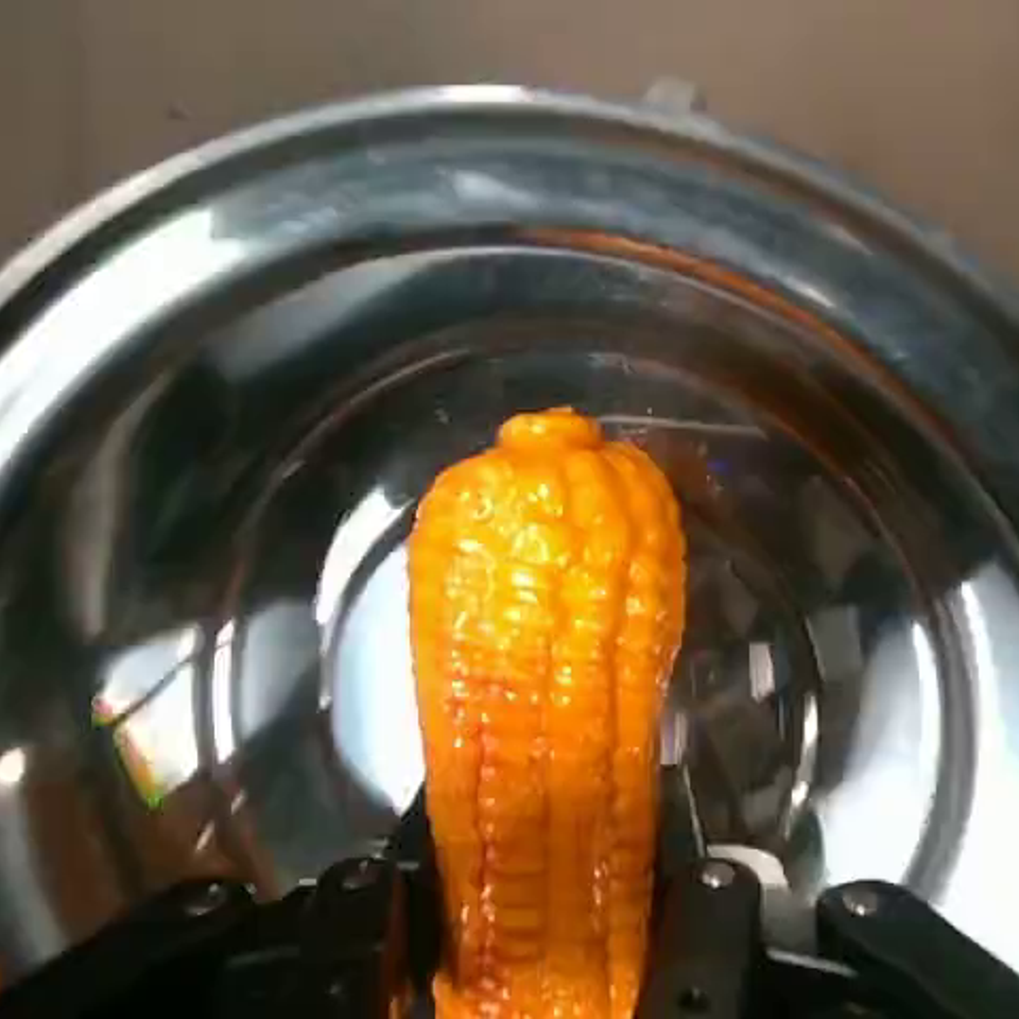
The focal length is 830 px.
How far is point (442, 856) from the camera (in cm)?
11.7
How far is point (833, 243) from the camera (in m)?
0.134
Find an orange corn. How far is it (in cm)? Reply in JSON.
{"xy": [546, 540], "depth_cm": 11.7}
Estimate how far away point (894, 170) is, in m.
0.242
